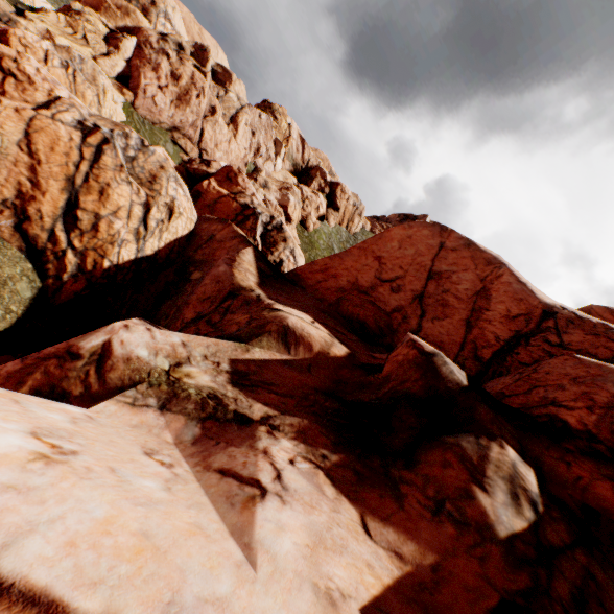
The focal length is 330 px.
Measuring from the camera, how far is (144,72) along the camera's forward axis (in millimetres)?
27139

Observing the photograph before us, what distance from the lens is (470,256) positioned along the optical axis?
22.5 meters

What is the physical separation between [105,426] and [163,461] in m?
1.44

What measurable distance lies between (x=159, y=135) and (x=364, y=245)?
63.5 ft

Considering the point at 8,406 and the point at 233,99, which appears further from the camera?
the point at 233,99

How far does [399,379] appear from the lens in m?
11.3

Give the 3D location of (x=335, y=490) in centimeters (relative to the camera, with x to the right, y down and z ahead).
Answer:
(60, 386, 695)

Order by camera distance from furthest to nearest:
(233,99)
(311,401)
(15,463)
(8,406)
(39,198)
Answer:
(233,99), (39,198), (311,401), (8,406), (15,463)

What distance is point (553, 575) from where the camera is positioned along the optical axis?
6051mm

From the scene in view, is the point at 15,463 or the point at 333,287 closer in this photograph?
the point at 15,463

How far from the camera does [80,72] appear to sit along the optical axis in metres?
21.3

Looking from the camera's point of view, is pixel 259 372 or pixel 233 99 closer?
pixel 259 372

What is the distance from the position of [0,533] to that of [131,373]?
5.93 m

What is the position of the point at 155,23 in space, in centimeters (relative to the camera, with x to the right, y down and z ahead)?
(-3176, -5911, 7051)

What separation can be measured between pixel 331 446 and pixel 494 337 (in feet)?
43.2

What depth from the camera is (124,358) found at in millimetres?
8760

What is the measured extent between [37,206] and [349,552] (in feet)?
59.8

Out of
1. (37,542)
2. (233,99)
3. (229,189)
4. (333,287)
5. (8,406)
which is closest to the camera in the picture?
(37,542)

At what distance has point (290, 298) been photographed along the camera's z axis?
1833 cm

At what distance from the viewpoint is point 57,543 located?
3.13 meters

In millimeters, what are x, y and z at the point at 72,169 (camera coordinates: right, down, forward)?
(-11095, -6484, 15699)

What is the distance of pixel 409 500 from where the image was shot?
23.3ft

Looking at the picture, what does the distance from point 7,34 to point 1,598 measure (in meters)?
27.2
